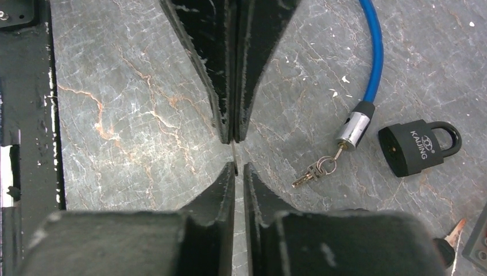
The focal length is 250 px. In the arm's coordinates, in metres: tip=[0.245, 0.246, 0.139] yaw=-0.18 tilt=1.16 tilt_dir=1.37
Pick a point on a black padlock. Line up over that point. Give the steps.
Black padlock: at (413, 152)
Going straight down, the gripper lands at: (236, 186)
Offset right in the image ~ 0.186 m
Offset up in the image ~ 0.032 m
Image right, in the arm's axes = (cos(yaw), sin(yaw)) = (cos(-0.18), sin(-0.18)) = (0.984, -0.179)
Image up, in the arm's axes = (-sin(yaw), cos(yaw)) = (0.179, 0.984)
Move = offset right * image right + offset up * image up = 0.186 * (0.984, -0.179) + 0.032 * (0.179, 0.984) = (0.189, -0.002) m
New position = tip + move = (0.245, 0.246) + (0.189, -0.002) = (0.434, 0.244) m
Length of the move = sqrt(0.189**2 + (-0.002)**2) = 0.189 m
Lined up before moving (within 0.02 m)? 0.189 >= 0.02, so no
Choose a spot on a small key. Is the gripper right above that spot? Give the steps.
Small key: at (445, 244)
Going straight down, the gripper lands at: (236, 186)
Offset right in the image ~ 0.024 m
Offset up in the image ~ -0.029 m
Image right, in the arm's axes = (cos(yaw), sin(yaw)) = (cos(-0.18), sin(-0.18)) = (0.984, -0.179)
Image up, in the arm's axes = (-sin(yaw), cos(yaw)) = (0.179, 0.984)
Move = offset right * image right + offset up * image up = 0.024 * (0.984, -0.179) + (-0.029) * (0.179, 0.984) = (0.018, -0.033) m
New position = tip + move = (0.245, 0.246) + (0.018, -0.033) = (0.263, 0.213) m
Length of the move = sqrt(0.018**2 + (-0.033)**2) = 0.038 m
Lined up (within 0.02 m)? 0.038 >= 0.02, so no
